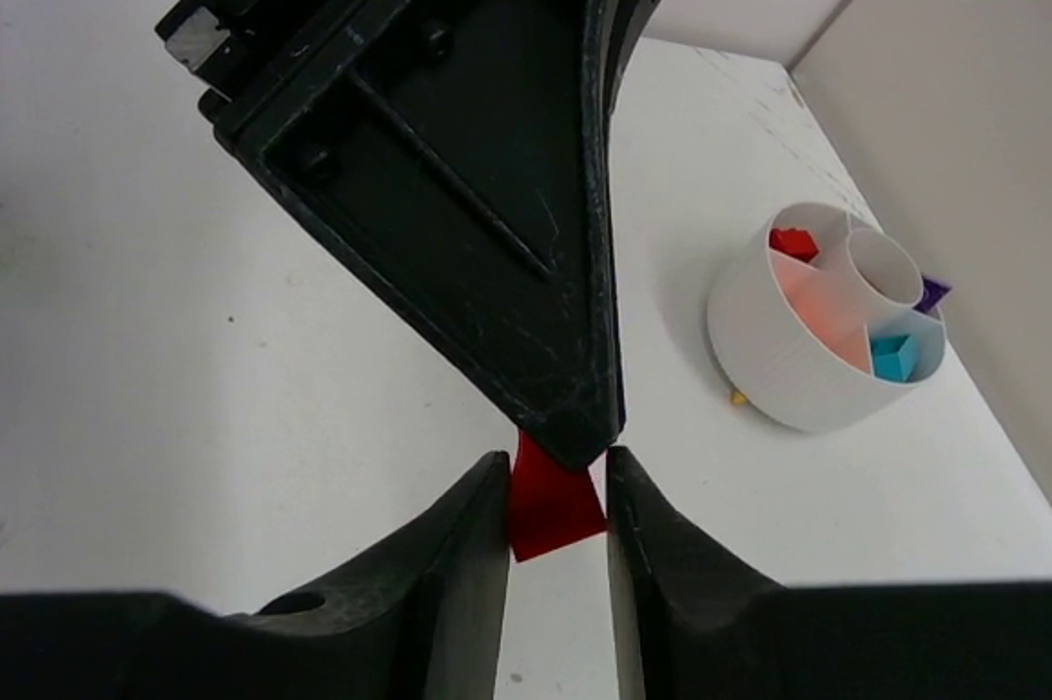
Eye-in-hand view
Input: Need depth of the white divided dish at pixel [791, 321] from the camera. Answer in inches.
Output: About 17.1in.
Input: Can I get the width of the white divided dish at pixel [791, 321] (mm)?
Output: About 142mm.
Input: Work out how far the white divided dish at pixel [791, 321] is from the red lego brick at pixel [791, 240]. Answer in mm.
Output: About 69mm.
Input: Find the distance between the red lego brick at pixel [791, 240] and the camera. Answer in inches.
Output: About 18.6in.
